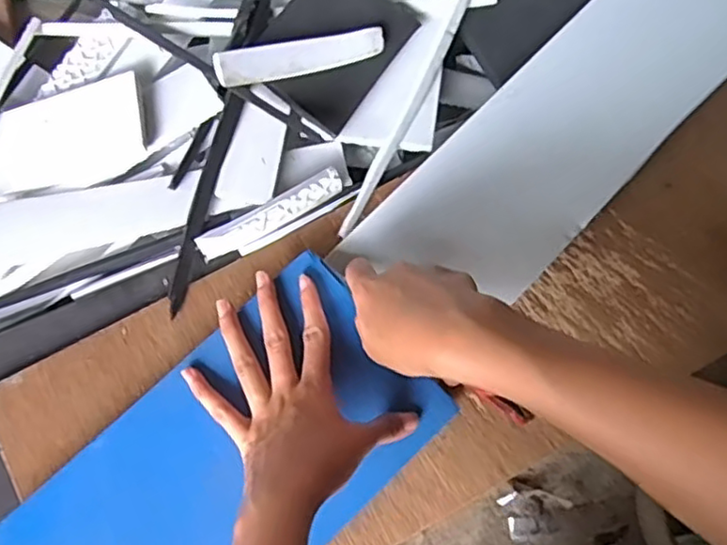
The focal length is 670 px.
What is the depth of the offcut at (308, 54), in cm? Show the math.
Edges: (215, 73), (384, 45)
Actual span ≈ 12.9 cm
Apparent span = √((384 - 215)² + (73 - 45)²) = 171 px
Depth = focal length · actual span / apparent span = 670 · 12.9 / 171 = 50.5 cm
